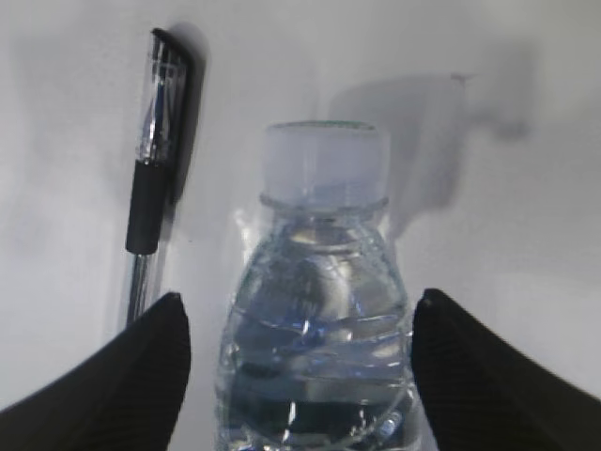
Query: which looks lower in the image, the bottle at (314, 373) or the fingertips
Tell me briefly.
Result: In the image, the bottle at (314, 373) appears lower than the fingertips.
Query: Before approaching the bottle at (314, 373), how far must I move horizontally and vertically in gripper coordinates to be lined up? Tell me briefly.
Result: Shift 0.5 centimeters right and 3.2 centimeters down.
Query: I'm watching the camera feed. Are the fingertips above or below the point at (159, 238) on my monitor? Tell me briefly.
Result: The fingertips appear below the point at (159, 238) in the shot.
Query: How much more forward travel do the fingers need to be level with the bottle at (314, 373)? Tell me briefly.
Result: The bottle at (314, 373) is 0.9 centimeters ahead.
